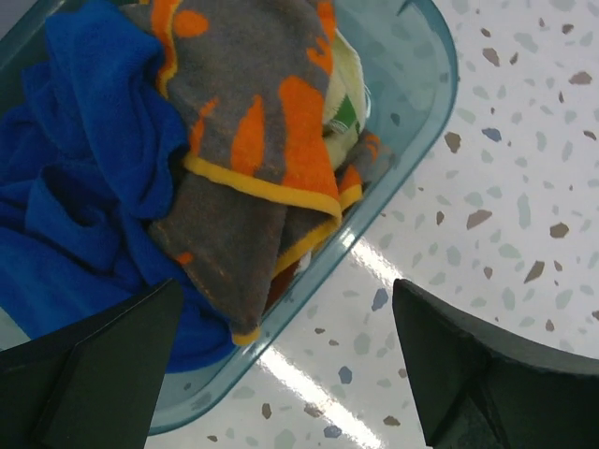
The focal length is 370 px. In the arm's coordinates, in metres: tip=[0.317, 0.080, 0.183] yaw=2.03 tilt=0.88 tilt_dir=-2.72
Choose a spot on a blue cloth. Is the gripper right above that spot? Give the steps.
Blue cloth: pixel (69, 172)
Spot straight below the gripper: (283, 271)
Error right in the image ≈ -0.126 m
Error up in the image ≈ 0.058 m
Image right, in the arm's axes = (cos(yaw), sin(yaw)) = (cos(2.03), sin(2.03)) = (-0.443, 0.896)
Image up, in the arm's axes = (-sin(yaw), cos(yaw)) = (-0.896, -0.443)
Move = error right × image right + error up × image up = -0.126 × (-0.443, 0.896) + 0.058 × (-0.896, -0.443) = (0.004, -0.139) m
Goal = tip + move = (0.317, 0.080) + (0.004, -0.139) = (0.321, -0.059) m
Distance to move = √(0.004² + (-0.139)²) = 0.139 m
Lined up (within 0.02 m)? 0.139 ≥ 0.02, so no
